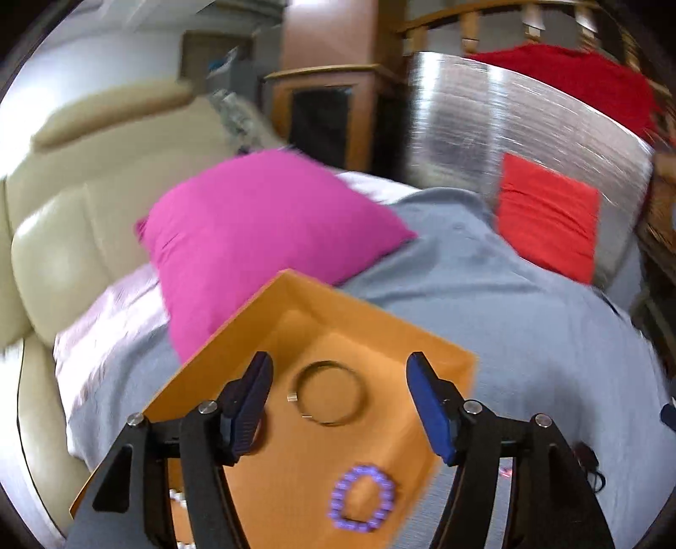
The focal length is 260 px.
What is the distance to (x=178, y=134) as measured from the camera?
1.731 feet

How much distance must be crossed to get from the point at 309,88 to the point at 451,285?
2.713 feet

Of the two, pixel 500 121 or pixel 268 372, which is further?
pixel 500 121

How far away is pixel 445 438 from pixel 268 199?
0.345 metres

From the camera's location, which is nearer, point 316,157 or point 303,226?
point 303,226

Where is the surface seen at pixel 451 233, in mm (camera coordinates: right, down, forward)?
(238, -115, 496)

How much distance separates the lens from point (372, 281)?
14.71 inches

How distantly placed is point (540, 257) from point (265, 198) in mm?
722

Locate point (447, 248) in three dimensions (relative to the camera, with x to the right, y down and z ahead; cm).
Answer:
(22.1, -8.0, 48.4)

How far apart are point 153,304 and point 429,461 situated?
42.2 centimetres

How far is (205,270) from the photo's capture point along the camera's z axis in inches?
10.15

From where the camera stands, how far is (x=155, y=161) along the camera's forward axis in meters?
0.433

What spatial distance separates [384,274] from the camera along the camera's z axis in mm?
389

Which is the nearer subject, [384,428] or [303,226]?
[384,428]

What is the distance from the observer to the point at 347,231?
350 mm

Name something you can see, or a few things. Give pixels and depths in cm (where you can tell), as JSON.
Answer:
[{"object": "box", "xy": [380, 333], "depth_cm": 23.6}, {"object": "bangle", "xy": [330, 392]}, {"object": "orange tray", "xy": [295, 464], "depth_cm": 17.9}]

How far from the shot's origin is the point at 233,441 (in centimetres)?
6.2

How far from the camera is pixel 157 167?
17.01 inches
